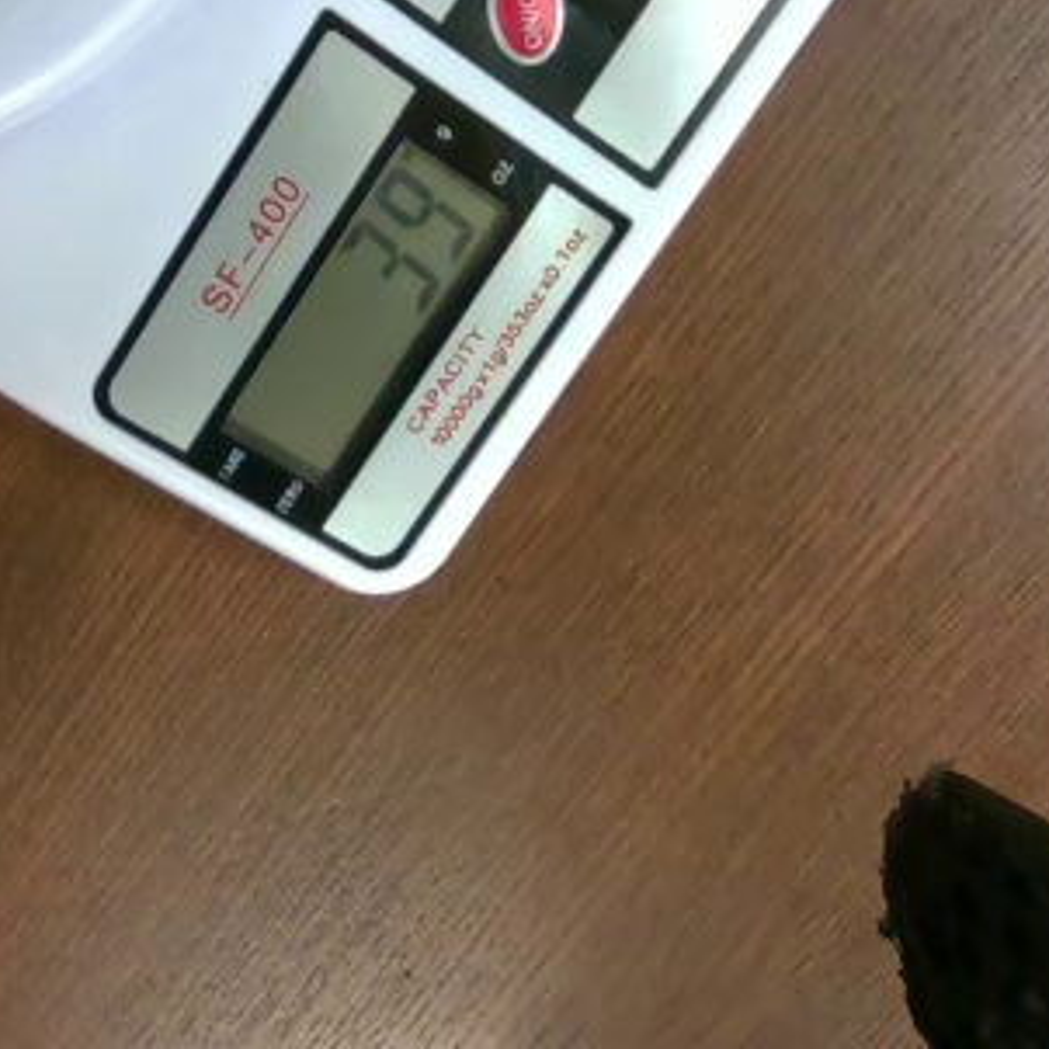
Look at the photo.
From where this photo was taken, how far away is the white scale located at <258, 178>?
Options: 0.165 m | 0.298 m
0.165 m
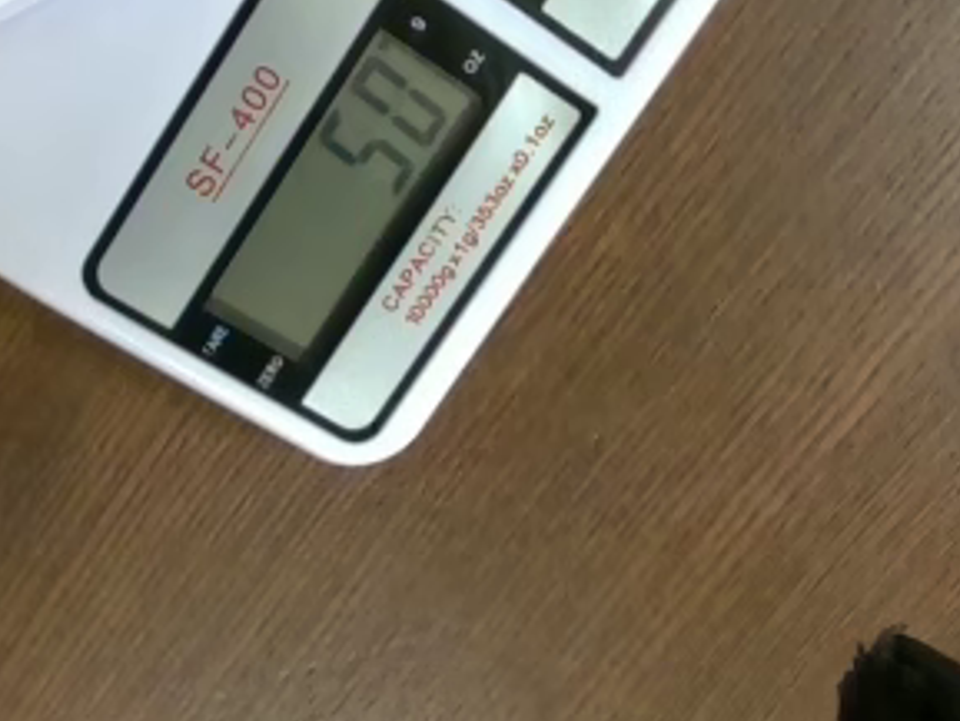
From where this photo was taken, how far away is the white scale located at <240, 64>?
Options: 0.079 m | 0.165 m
0.165 m
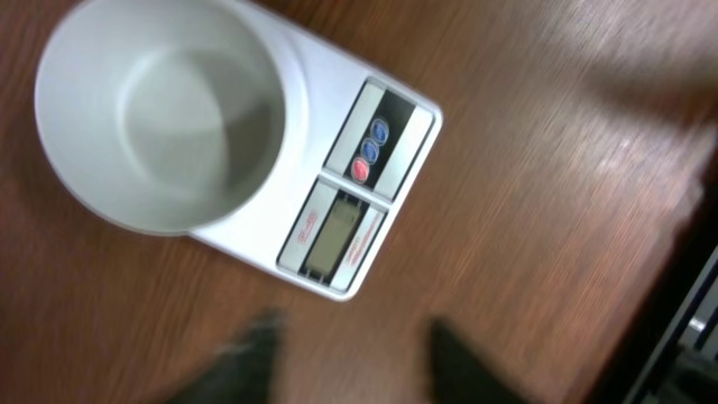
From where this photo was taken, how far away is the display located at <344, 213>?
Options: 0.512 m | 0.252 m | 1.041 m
0.252 m
